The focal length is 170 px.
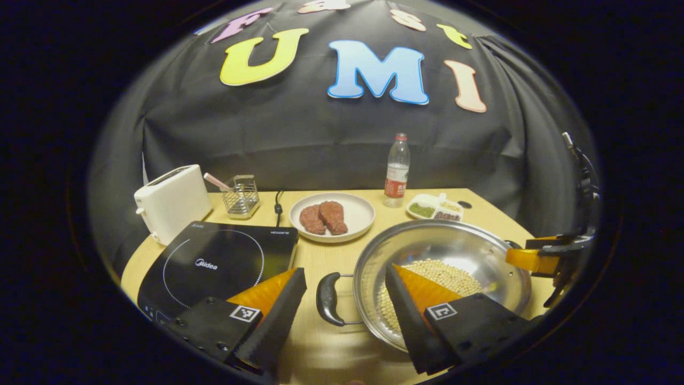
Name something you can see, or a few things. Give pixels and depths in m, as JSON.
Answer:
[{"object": "flat black induction cooktop", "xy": [214, 262], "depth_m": 0.204}]

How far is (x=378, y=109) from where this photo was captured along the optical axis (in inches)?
19.56

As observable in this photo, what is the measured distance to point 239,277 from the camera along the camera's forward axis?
0.621 feet

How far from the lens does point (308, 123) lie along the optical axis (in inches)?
20.16

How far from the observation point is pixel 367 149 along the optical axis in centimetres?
55.9

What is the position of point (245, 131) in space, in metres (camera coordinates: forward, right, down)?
(0.498, -0.339, -0.253)

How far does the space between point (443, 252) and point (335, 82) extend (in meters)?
0.619

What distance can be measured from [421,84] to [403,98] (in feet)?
0.376

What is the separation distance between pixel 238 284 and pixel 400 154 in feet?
1.563

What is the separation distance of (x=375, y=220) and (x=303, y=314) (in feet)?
1.033

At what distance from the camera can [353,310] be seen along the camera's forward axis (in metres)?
0.194

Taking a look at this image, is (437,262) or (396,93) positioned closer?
(437,262)

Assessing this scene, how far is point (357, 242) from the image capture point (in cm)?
35.4

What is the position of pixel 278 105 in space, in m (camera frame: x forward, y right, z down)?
(0.475, -0.211, -0.339)

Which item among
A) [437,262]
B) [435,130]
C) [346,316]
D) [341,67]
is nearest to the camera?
[346,316]

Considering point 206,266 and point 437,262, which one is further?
point 437,262

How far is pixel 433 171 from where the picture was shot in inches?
23.37

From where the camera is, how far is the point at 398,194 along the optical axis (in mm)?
467
